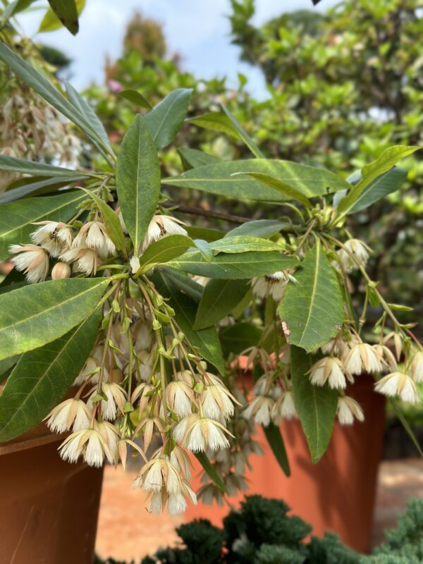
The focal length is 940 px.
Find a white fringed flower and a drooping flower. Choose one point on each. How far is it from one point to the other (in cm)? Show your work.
White fringed flower: pixel (86, 448), depth ≈ 58.4 cm
Drooping flower: pixel (69, 416), depth ≈ 59.4 cm
Offset in the image plane ≈ 2.2 cm
Depth offset = 59.4 − 58.4 = 1.0 cm
Total distance = √(offset in the image plane² + depth offset²) = √(2.2² + 1.0²) = 2.4 cm
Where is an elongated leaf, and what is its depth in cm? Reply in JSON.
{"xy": [253, 187], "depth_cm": 74.5}
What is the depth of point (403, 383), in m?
0.664
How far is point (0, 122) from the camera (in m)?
0.871
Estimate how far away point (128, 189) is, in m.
0.653
